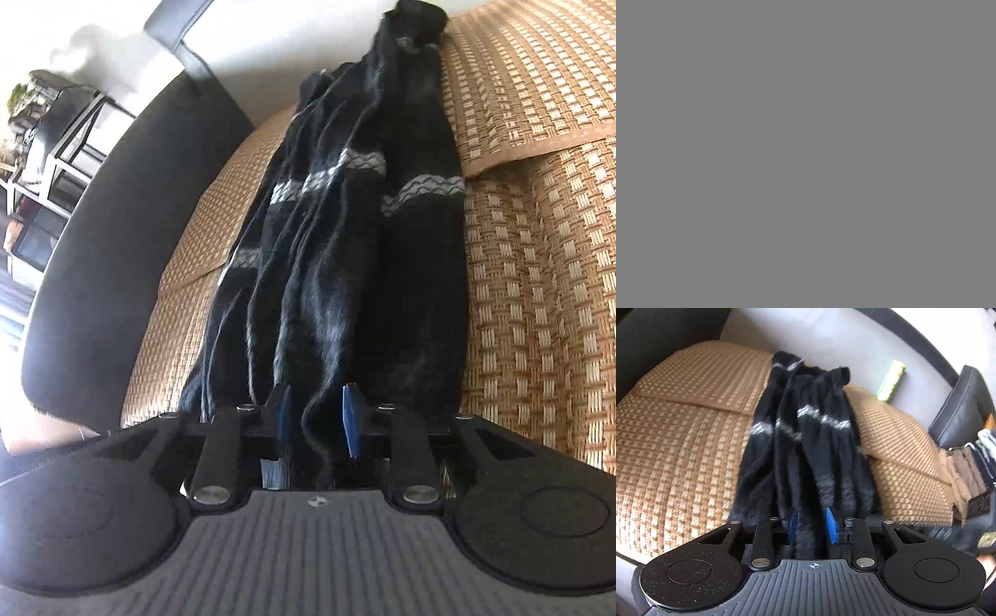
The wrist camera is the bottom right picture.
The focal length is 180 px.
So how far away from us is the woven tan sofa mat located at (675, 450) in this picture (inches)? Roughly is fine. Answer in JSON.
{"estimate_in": 8}

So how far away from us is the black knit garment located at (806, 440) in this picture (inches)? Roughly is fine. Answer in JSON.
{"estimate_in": 10}

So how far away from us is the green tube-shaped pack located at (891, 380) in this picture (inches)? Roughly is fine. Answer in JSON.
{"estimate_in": 26}

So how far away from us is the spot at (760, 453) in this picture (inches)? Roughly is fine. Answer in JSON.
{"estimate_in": 9}

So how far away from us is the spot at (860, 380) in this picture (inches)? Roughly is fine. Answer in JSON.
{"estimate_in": 28}

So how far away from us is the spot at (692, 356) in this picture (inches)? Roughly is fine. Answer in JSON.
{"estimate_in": 13}

